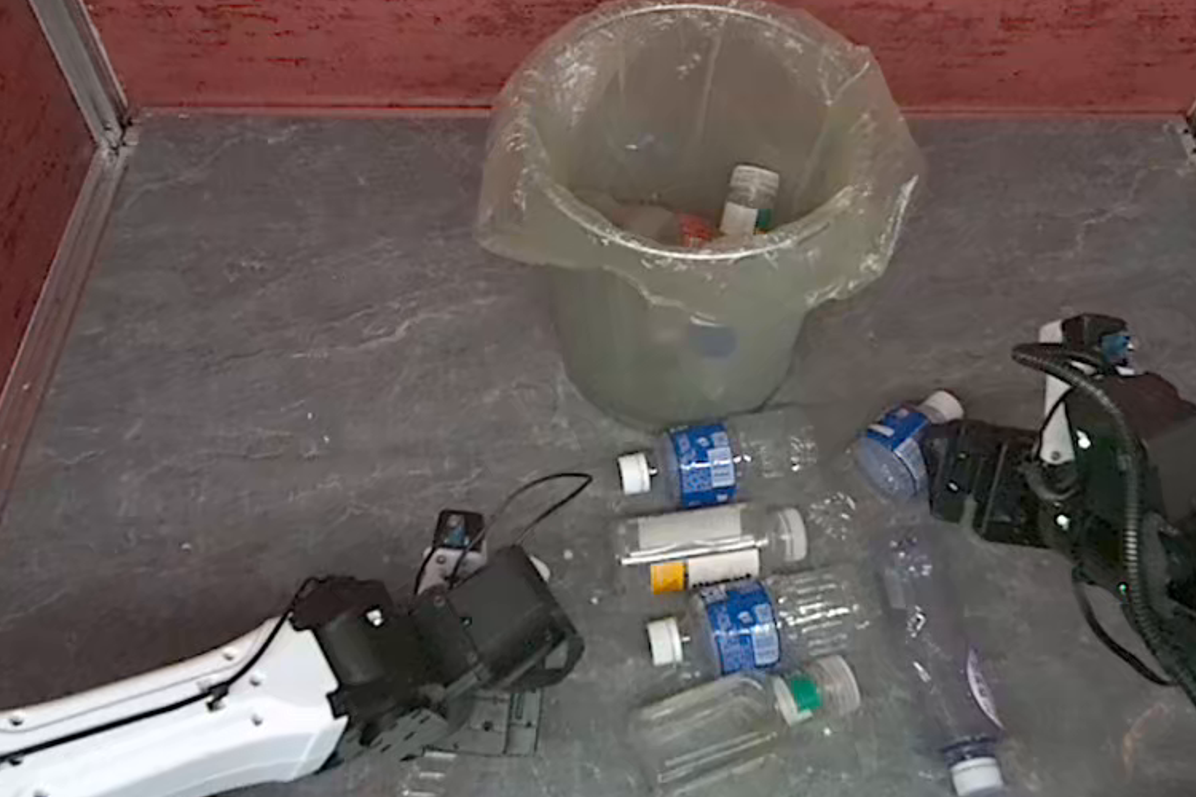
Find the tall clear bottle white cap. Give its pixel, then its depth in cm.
(954, 649), 88.5 cm
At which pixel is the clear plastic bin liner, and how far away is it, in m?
(713, 161), 1.010 m
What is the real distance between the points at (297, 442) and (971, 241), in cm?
66.3
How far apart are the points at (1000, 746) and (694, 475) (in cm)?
29.0
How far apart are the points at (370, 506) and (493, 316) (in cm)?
21.6
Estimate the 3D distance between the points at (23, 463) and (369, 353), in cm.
30.5
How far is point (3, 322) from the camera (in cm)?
108.9
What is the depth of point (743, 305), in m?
0.81
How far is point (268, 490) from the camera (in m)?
0.98
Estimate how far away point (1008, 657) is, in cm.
88.1
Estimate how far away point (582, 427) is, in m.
1.00
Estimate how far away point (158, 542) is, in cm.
94.8
